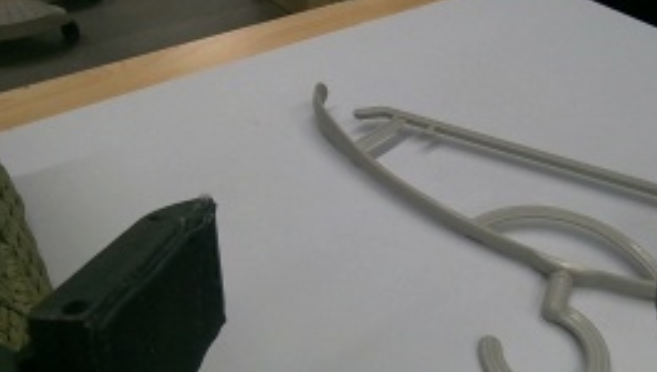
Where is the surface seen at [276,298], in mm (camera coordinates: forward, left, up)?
(296, 27, -61)

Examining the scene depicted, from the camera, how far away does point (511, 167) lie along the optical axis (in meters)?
0.376

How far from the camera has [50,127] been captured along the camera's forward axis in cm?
41.5

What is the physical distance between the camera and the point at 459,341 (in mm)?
272

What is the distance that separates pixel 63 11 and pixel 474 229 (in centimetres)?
177.8

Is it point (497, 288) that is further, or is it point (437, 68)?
point (437, 68)

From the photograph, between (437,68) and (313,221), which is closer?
(313,221)

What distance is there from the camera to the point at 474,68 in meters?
0.481

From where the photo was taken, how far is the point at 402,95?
44.9cm

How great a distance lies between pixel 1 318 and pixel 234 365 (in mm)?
132

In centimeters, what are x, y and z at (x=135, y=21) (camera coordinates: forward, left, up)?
(190.8, 65.1, 56.0)

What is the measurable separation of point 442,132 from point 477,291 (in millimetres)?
146

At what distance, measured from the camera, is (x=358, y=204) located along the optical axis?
1.148 feet

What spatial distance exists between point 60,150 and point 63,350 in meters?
0.368

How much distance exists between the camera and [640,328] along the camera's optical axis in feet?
0.891

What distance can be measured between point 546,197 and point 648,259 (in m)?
0.075

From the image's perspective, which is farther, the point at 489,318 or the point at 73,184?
the point at 73,184

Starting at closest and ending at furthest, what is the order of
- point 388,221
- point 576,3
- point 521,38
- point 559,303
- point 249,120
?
point 559,303, point 388,221, point 249,120, point 521,38, point 576,3

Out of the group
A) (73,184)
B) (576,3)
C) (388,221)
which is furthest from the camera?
(576,3)

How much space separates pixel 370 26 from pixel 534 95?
18.5cm

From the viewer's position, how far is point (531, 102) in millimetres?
438

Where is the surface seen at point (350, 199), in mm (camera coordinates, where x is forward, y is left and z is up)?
(354, -15, -9)

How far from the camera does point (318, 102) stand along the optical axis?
42.4 cm
